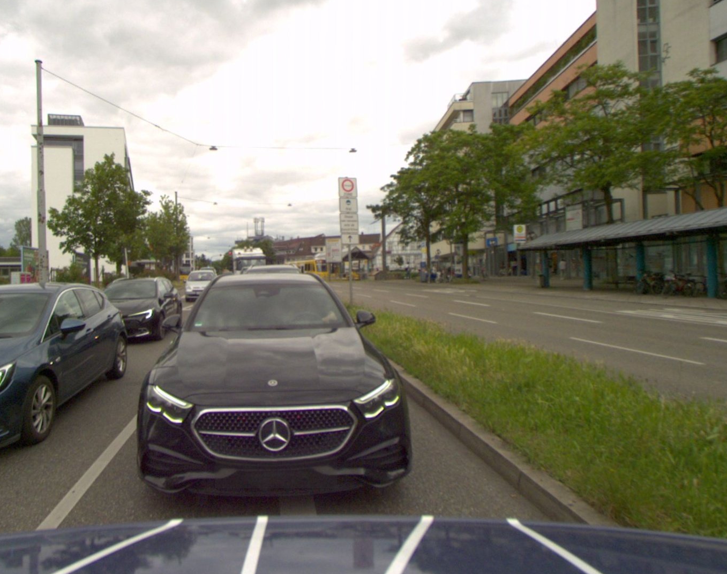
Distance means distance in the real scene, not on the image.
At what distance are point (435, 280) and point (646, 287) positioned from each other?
21.5 meters

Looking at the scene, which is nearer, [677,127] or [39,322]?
[39,322]

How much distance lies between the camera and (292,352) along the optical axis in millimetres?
4059

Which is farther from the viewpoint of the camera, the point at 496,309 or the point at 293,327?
the point at 496,309

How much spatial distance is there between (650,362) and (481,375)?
192 inches

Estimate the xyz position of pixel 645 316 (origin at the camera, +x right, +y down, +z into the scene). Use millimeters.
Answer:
(9229, 954, 19126)

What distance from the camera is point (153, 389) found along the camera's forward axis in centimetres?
339

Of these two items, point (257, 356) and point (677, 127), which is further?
point (677, 127)

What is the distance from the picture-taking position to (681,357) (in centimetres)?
1043

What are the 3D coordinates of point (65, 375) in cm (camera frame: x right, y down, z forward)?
(-314, 94, 462)

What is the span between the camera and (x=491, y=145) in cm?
3887

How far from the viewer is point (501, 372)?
6354mm

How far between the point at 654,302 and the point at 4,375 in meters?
24.1

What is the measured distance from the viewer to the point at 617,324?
53.1ft

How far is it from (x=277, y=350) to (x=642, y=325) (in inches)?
576

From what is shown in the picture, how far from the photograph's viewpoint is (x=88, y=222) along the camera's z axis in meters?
25.3

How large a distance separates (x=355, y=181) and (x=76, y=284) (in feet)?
51.4

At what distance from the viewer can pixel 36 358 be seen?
4.11 meters

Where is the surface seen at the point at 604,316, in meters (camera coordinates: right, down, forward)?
(7.81, 0.98, 18.72)

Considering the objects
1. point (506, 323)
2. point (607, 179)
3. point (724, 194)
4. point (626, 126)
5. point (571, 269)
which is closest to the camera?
point (506, 323)

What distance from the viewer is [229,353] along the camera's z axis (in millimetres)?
3905

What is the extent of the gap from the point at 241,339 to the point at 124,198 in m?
25.3

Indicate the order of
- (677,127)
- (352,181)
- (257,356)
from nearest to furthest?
(257,356)
(352,181)
(677,127)
